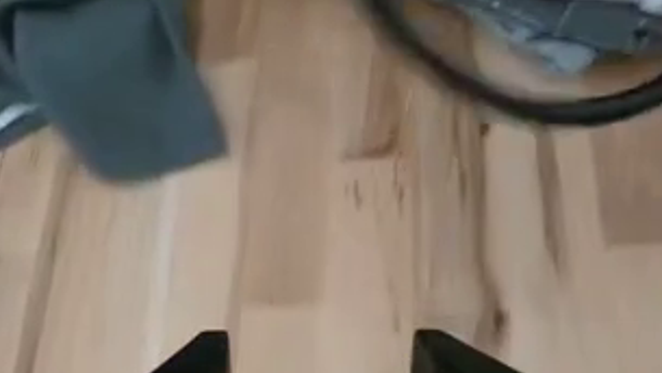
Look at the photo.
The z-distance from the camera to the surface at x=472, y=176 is 0.378 meters.
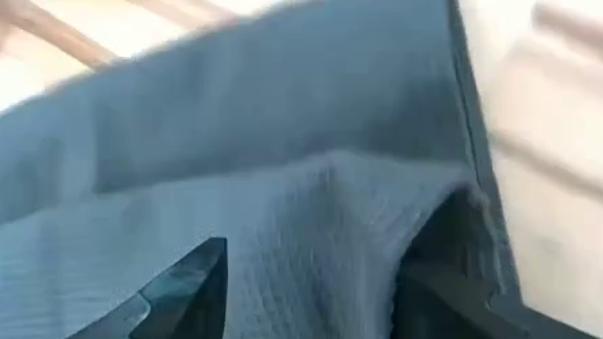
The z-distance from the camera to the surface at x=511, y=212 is 0.145 meters.
